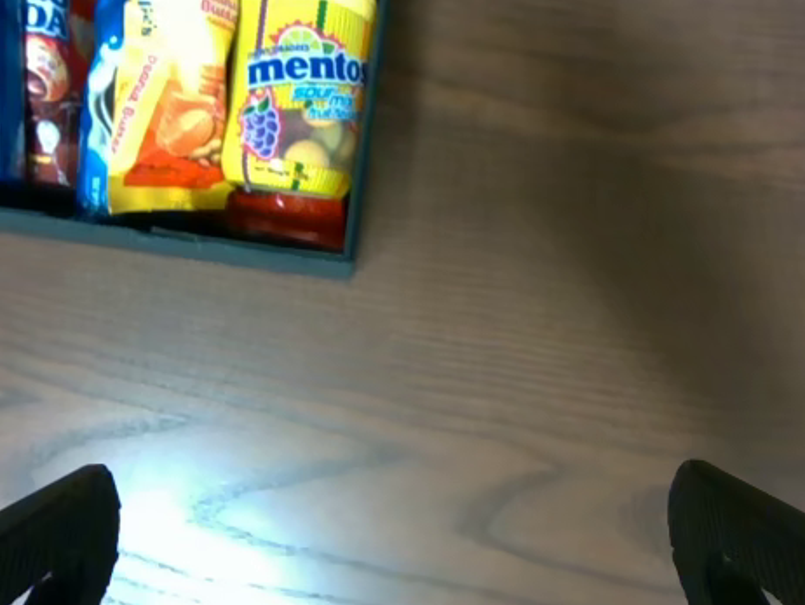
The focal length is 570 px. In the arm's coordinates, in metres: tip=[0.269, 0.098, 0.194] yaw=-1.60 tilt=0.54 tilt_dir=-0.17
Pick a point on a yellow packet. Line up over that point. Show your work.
Yellow packet: pixel (307, 27)
Spot straight below the gripper: (353, 406)
Offset right in the image ≈ -0.021 m
Offset up in the image ≈ 0.149 m
Image right, in the arm's axes = (cos(yaw), sin(yaw)) = (cos(-1.60), sin(-1.60)) = (-0.029, -1.000)
Image up, in the arm's axes = (-sin(yaw), cos(yaw)) = (1.000, -0.029)
Move = offset right × image right + offset up × image up = -0.021 × (-0.029, -1.000) + 0.149 × (1.000, -0.029) = (0.150, 0.017) m
Goal = tip + move = (0.269, 0.098) + (0.150, 0.017) = (0.419, 0.115) m
Distance to move = √(0.150² + 0.017²) = 0.151 m
Lined up before the move (within 0.02 m)? 0.151 ≥ 0.02, so no
